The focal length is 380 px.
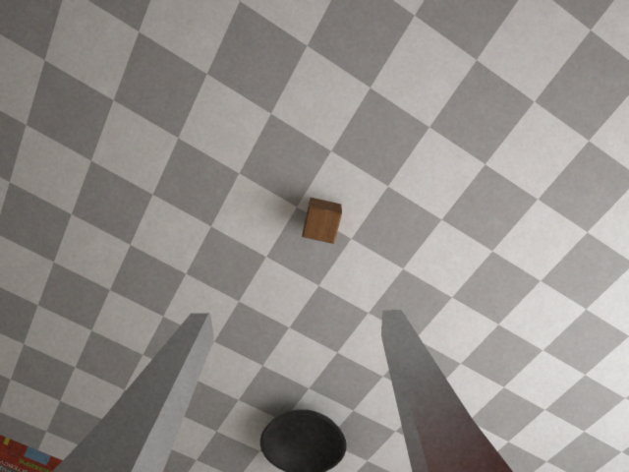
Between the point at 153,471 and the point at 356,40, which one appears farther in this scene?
the point at 356,40

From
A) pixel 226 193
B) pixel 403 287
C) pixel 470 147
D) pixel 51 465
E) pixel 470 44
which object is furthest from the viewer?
pixel 51 465

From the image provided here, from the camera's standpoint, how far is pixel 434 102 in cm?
30.2

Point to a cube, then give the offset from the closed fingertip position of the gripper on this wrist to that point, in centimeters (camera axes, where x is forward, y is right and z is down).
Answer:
[322,220], offset (17.7, 1.3, -4.4)

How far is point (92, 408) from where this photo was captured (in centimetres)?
44.1

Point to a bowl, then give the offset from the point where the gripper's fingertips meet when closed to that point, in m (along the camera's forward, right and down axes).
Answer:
(303,442), offset (0.306, -0.007, 0.207)

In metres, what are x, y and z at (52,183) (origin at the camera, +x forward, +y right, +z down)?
(0.340, -0.233, -0.047)

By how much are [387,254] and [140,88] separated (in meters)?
0.25

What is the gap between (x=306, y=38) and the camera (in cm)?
28.8

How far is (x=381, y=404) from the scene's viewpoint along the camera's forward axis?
422 millimetres

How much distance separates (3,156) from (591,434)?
0.66 metres

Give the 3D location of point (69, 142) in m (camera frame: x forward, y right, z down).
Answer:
(0.325, -0.209, -0.080)

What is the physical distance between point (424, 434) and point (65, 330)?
0.43 meters

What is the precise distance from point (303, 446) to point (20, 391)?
0.33 metres

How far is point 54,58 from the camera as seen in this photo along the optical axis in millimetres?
301

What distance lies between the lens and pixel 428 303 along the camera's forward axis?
37.1 cm

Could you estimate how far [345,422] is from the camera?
434 millimetres

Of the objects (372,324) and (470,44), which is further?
(372,324)

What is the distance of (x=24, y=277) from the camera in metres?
0.38
